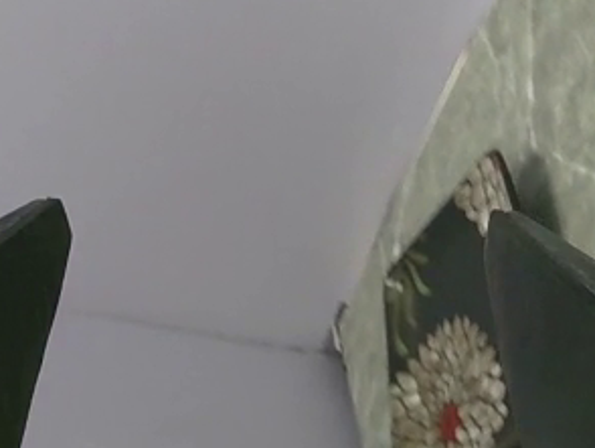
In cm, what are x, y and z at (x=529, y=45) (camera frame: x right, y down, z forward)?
(16.9, -13.0, 56.4)

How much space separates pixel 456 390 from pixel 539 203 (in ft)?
0.47

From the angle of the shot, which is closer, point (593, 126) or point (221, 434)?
point (593, 126)

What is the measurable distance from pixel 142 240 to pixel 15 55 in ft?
0.71

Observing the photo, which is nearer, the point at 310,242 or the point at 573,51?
the point at 573,51

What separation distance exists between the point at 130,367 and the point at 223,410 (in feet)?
0.32

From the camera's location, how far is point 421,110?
0.72 meters

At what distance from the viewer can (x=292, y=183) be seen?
0.75 metres

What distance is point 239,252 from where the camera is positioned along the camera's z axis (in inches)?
31.15

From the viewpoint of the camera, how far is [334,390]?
0.84m

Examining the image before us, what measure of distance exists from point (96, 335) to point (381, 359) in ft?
0.93

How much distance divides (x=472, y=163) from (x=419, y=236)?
2.76 inches

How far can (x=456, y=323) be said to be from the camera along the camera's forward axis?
0.58 metres

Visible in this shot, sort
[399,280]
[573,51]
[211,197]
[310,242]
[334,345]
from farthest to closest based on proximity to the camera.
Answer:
[334,345] > [310,242] > [211,197] > [399,280] > [573,51]

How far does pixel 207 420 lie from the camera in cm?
75.8

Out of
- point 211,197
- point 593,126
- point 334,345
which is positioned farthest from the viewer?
point 334,345

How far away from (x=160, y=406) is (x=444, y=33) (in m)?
0.42

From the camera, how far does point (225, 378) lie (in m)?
0.81

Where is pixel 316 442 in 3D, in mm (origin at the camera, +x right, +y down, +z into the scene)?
(19, 205, 780)

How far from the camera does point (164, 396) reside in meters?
0.76

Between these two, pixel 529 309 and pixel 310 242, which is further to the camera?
pixel 310 242

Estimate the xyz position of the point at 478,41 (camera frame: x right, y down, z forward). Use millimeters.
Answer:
(150, -150, 640)

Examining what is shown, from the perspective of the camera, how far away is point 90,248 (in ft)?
2.50
